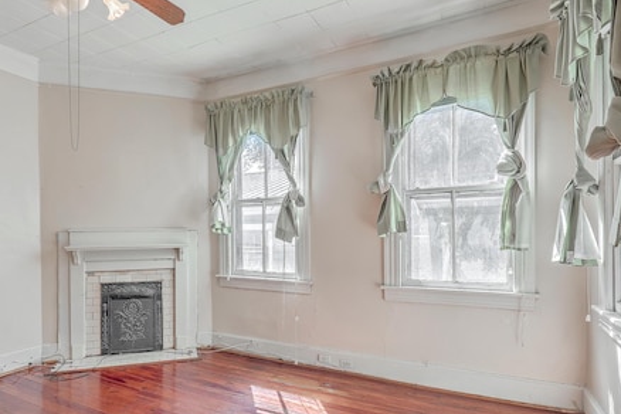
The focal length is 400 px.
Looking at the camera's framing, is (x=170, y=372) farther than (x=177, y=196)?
No

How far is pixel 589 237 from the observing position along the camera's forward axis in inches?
93.2

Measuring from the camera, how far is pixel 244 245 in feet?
13.4

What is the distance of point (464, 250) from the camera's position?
3.11 meters

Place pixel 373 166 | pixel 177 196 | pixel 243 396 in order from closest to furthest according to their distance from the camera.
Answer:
pixel 243 396, pixel 373 166, pixel 177 196

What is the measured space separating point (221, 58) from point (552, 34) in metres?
2.60

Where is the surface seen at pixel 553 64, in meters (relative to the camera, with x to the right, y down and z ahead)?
(1.61, -0.94, 2.86)

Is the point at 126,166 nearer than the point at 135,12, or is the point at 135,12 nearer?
the point at 135,12

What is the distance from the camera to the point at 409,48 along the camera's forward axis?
3313 mm

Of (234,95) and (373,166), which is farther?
(234,95)

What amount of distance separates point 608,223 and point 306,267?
2.20 m

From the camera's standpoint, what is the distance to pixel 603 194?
2.35 m

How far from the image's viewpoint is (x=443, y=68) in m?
3.12

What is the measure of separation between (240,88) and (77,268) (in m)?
2.36

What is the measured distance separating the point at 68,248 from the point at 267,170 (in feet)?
6.63

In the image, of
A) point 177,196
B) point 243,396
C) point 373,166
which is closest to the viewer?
point 243,396

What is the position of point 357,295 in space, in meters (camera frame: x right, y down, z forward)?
(0.39, 0.77, 3.41)

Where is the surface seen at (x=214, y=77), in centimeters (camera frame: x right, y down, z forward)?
(-100, -132, 416)

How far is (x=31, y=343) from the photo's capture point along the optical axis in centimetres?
347

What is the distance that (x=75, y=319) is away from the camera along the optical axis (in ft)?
11.8

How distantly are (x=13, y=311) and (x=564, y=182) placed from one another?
4.51 meters

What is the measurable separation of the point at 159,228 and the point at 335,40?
241 cm

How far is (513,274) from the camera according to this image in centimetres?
293
